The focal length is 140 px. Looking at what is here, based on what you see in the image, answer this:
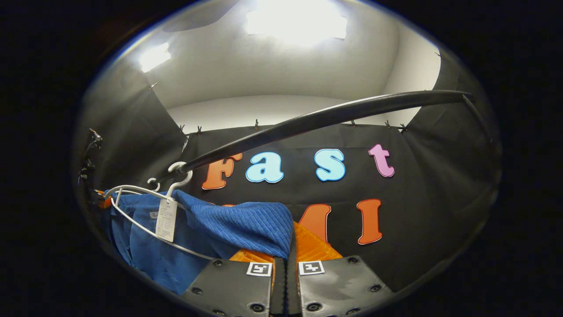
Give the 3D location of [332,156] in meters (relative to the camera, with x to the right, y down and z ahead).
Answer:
(0.372, -0.049, 1.013)

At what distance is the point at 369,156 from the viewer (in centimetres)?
97.8

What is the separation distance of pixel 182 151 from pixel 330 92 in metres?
2.362

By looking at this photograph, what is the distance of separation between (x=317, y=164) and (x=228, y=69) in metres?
1.858

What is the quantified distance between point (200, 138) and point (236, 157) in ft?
1.926

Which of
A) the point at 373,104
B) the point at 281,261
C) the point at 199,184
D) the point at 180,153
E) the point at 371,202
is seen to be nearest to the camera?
the point at 281,261

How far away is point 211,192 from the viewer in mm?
883

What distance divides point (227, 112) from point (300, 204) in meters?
1.638

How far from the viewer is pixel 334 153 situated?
3.374 ft

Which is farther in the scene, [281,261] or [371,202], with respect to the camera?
[371,202]

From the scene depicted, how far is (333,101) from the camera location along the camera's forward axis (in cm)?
203.6

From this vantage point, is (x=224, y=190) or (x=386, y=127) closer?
(x=224, y=190)

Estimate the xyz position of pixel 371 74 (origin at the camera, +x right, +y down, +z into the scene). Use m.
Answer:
(1.468, -1.645, 1.542)

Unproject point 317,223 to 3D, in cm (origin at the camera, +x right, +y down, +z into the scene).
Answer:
(19.1, 38.3, 69.8)

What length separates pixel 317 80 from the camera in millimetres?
1788

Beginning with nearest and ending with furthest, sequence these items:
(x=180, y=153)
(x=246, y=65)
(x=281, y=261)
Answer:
1. (x=281, y=261)
2. (x=180, y=153)
3. (x=246, y=65)

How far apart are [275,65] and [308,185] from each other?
1.802 metres

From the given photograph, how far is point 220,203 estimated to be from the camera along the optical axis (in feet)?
2.717

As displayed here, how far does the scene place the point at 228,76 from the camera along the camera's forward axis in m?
1.585

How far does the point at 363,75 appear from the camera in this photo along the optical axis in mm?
1600

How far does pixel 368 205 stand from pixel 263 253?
2.859ft

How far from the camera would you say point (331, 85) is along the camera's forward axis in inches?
74.16
